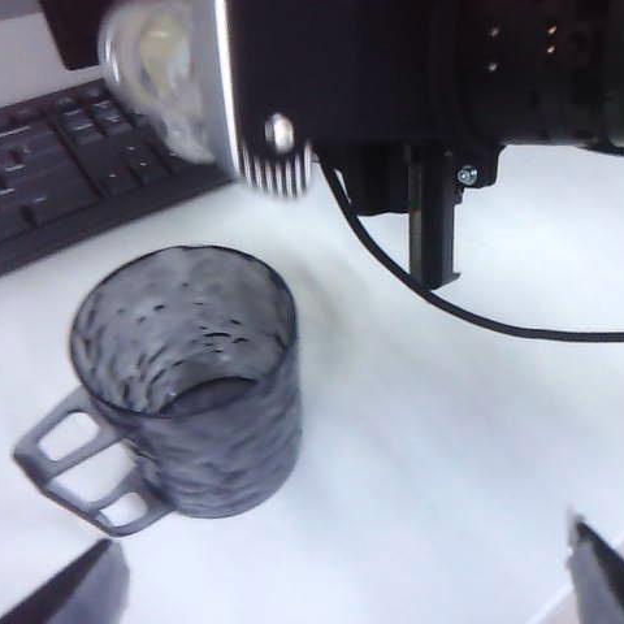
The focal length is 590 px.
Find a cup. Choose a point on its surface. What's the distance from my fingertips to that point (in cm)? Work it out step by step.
Where the fingertips would meet: pixel (343, 549), depth ≈ 9.5 cm
Cup: pixel (189, 377), depth ≈ 29.6 cm
Ahead = object depth - fingertip depth = 29.6 - 9.5 = 20.1 cm
Right of the fingertips ≈ -9.7 cm
Down from the fingertips ≈ -0.6 cm
Total distance = sqrt(ahead^2 + right^2 + down^2) = sqrt(20.1^2 + (-9.7)^2 + (-0.6)^2) = 22.3 cm
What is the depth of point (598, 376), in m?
0.33
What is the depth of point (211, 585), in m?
0.25
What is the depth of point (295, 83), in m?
0.15
